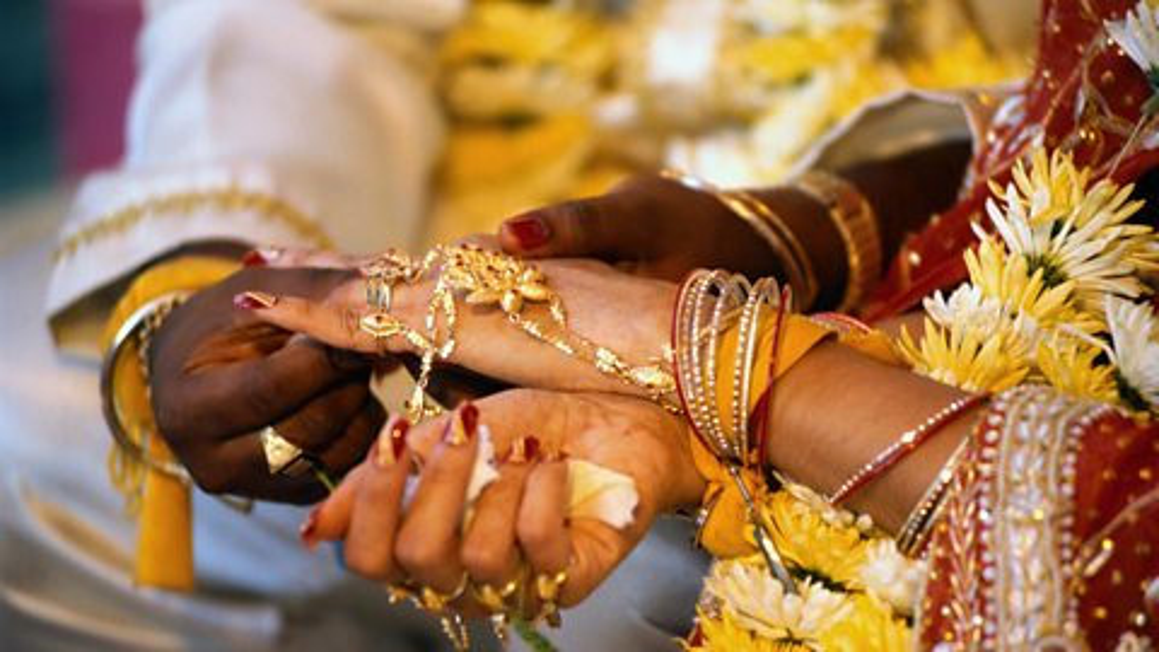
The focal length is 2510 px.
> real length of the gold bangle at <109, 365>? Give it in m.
0.068
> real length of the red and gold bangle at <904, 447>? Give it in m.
0.067
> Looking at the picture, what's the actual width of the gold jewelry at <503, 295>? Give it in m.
0.064
